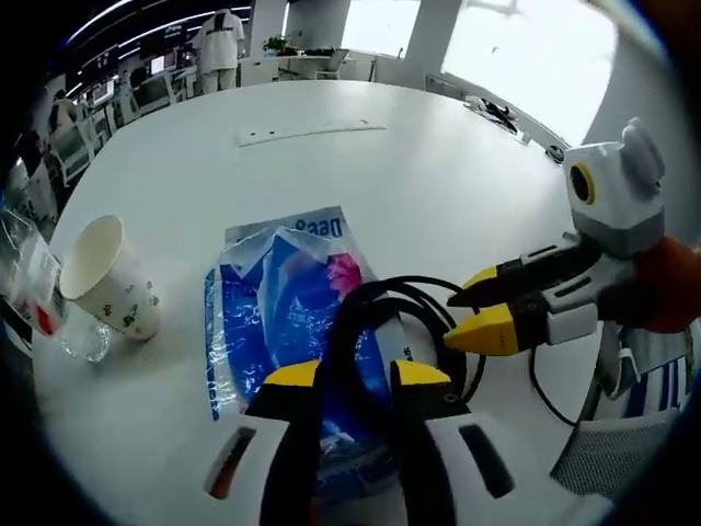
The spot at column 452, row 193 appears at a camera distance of 30.1 centimetres.
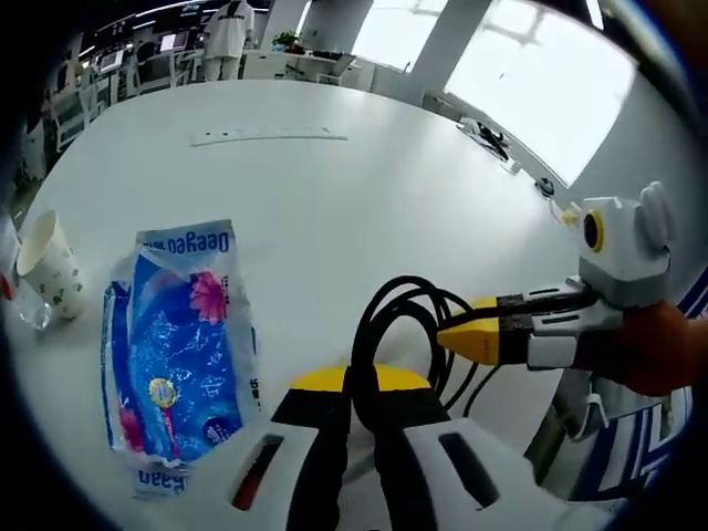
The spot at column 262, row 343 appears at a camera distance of 15.0 centimetres.
